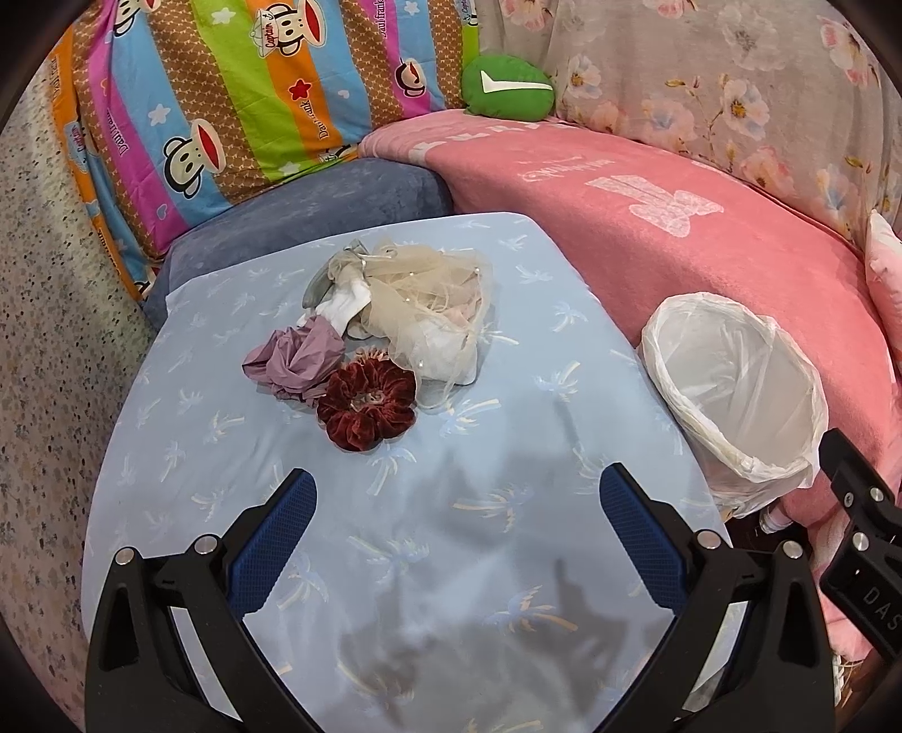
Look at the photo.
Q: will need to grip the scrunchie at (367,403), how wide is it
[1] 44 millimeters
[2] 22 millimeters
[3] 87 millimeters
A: 3
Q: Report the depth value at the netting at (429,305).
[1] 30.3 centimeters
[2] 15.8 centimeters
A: 1
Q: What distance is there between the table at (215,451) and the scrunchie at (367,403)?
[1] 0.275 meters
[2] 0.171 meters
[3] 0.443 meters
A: 2
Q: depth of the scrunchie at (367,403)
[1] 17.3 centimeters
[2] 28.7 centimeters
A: 2
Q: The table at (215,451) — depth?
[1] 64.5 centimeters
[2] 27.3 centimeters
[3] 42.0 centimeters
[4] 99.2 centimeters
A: 2
